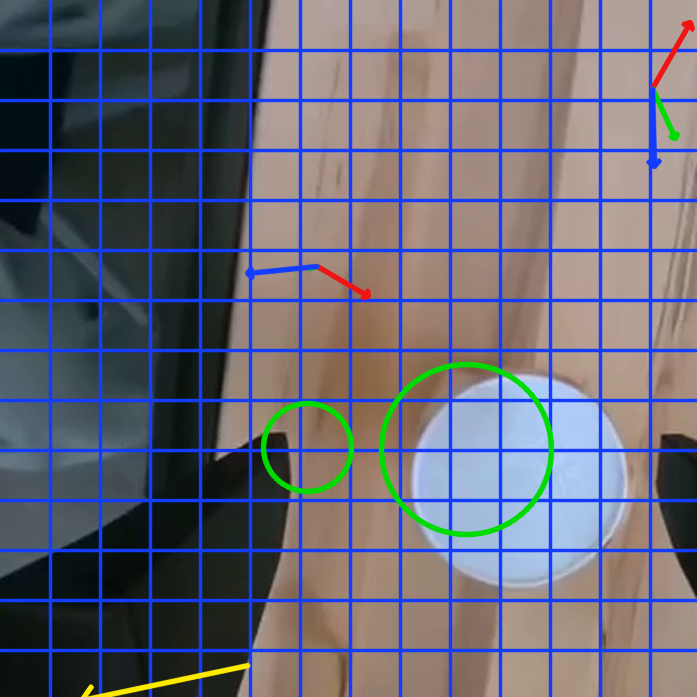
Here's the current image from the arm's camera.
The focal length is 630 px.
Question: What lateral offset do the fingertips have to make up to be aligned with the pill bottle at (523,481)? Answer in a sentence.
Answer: The TCP must translate sideways to align with the pill bottle at (523,481), by 1.1 cm right.

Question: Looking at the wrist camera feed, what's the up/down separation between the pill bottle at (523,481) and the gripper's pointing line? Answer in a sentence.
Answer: The up/down move of the end effector in its own frame that lines it up with the pill bottle at (523,481) is 1.7 cm down.

